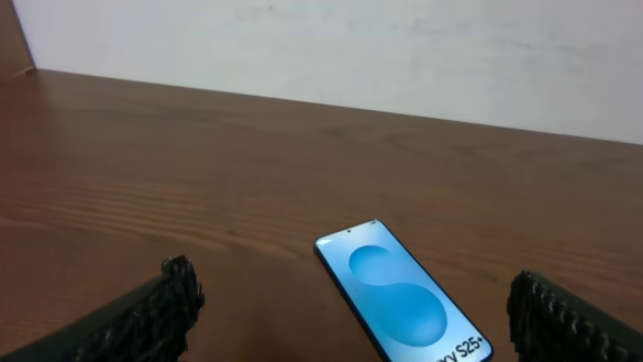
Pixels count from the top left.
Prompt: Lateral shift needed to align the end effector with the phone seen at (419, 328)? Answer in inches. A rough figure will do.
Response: 2 right

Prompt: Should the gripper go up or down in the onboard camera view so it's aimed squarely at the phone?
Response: down

